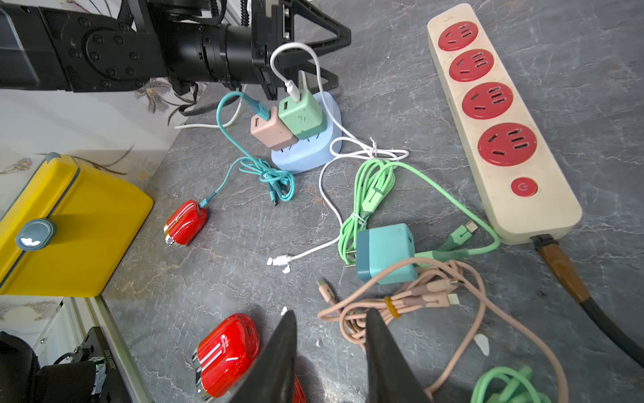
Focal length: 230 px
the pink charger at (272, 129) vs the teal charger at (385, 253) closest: teal charger
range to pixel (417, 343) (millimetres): 179
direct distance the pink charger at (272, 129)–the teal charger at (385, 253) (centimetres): 18.4
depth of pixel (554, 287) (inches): 6.1
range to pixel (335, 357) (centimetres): 20.4
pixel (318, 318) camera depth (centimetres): 22.5
